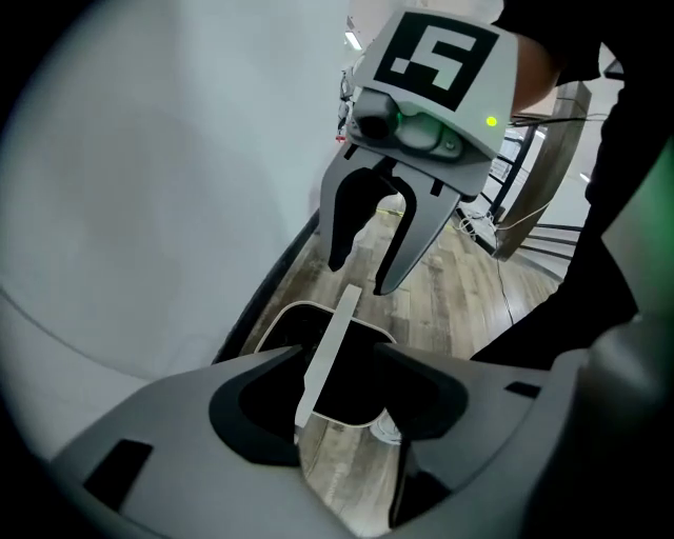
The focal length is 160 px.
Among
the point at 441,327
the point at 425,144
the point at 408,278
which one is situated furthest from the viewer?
the point at 408,278

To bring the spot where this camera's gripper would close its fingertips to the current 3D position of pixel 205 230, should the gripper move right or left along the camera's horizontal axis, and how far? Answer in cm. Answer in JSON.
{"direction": "left", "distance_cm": 28.6}

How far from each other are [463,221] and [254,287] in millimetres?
1534

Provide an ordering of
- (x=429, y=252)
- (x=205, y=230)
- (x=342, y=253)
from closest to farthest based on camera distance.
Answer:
1. (x=342, y=253)
2. (x=205, y=230)
3. (x=429, y=252)

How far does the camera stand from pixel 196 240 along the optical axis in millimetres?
253

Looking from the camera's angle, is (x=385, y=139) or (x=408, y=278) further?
(x=408, y=278)

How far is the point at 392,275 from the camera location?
11.7 cm

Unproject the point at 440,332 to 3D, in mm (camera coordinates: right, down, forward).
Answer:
(412, 256, 560)

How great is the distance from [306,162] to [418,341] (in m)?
0.847

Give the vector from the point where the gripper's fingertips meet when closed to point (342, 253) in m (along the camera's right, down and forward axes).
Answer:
(-0.005, -0.068, 0.028)

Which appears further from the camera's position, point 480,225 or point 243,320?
point 480,225

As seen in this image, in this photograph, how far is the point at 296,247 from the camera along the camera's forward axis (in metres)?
0.729

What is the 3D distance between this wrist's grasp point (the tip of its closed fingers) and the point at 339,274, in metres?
0.609

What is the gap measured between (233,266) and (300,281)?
0.322 m

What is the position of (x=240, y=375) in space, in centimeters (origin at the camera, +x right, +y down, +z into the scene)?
(-4.2, 4.5, 5.3)

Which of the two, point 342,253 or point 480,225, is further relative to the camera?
point 480,225

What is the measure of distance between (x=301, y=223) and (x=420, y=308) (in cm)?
66.5

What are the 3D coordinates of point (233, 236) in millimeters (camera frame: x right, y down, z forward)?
(-268, -83, 354)

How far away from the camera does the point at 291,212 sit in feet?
1.989

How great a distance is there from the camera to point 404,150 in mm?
85

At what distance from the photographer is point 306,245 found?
2.693 ft

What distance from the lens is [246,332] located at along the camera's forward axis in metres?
0.485

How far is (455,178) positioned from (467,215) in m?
1.504

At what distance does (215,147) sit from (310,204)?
55.9 centimetres

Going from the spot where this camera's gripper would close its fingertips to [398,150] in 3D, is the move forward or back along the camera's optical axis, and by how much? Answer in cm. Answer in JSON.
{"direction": "back", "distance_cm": 2.2}

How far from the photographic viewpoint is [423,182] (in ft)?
0.293

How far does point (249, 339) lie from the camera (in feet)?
1.613
